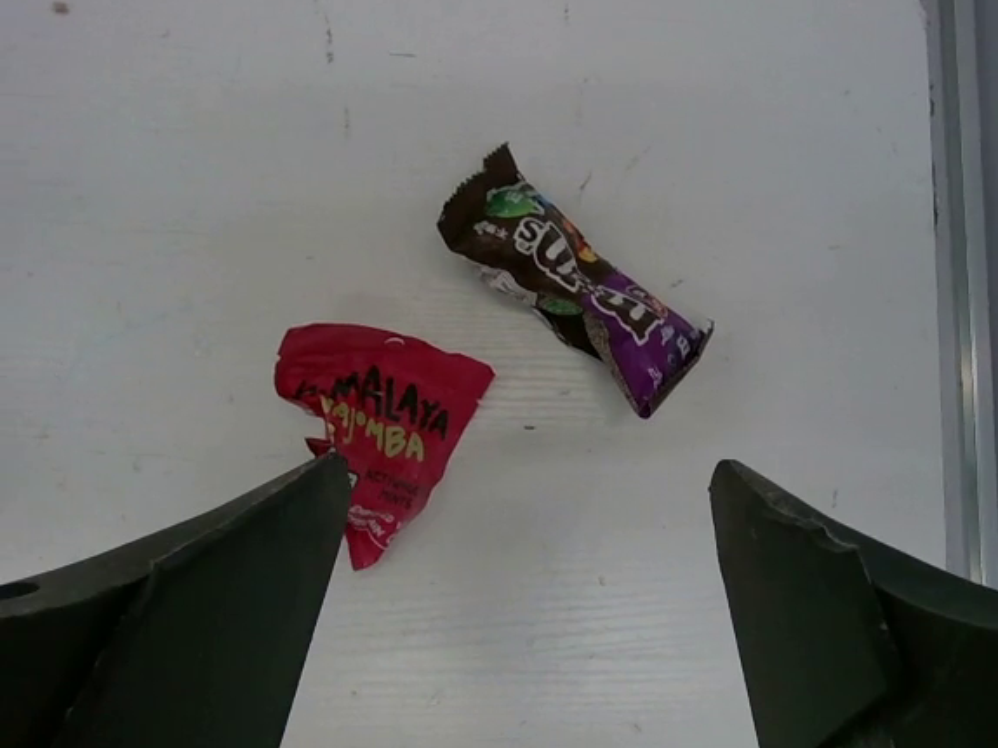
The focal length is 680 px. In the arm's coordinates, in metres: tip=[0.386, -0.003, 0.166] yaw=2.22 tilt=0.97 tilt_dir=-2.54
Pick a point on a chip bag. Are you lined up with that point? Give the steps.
Chip bag: pixel (395, 399)
Where the gripper would land if it went straight down: (518, 465)
Offset right in the picture ≈ -0.050 m
Offset up in the picture ≈ 0.027 m
Picture right, in the arm's axes = (cos(yaw), sin(yaw)) = (cos(2.22), sin(2.22)) = (-0.605, 0.797)
Picture up, in the arm's axes = (-sin(yaw), cos(yaw)) = (-0.797, -0.605)
Move = offset right × picture right + offset up × picture up = -0.050 × (-0.605, 0.797) + 0.027 × (-0.797, -0.605) = (0.009, -0.056) m
Target = tip + move = (0.386, -0.003) + (0.009, -0.056) = (0.395, -0.059) m
Distance to move = √(0.009² + (-0.056)²) = 0.057 m
Lined up (within 0.02 m)? 0.057 ≥ 0.02, so no
